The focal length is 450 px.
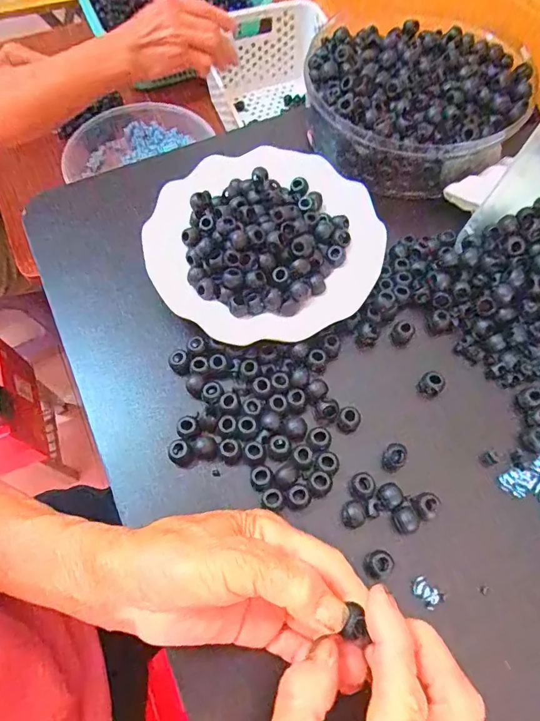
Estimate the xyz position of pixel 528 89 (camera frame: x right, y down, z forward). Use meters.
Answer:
(0.218, -0.228, 0.376)

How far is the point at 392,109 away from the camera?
35.4 cm

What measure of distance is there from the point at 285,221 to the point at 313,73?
5.62 inches

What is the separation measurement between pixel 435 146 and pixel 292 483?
0.281 m

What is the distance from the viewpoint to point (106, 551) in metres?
0.226

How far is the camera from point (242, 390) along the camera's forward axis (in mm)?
312

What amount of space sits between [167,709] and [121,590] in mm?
314

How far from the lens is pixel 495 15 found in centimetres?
82.3

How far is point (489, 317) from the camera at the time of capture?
0.322 metres

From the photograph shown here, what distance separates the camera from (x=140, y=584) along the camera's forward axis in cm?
21.2

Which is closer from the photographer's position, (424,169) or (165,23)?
(424,169)

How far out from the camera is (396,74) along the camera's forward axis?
0.371 metres

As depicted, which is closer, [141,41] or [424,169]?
[424,169]

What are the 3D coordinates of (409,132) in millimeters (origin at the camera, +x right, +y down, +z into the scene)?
(110, -179, 350)

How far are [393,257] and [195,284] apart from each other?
156 millimetres

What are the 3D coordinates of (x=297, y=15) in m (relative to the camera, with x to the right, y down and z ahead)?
(0.042, -0.529, 0.683)

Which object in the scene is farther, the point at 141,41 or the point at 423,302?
the point at 141,41

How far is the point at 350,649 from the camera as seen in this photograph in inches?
8.21

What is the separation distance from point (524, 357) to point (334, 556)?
0.196 meters

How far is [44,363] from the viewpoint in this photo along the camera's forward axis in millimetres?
1146

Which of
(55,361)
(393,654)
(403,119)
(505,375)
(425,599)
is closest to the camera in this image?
(393,654)

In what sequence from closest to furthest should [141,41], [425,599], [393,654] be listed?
[393,654] → [425,599] → [141,41]

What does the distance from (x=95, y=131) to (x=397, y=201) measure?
543 millimetres
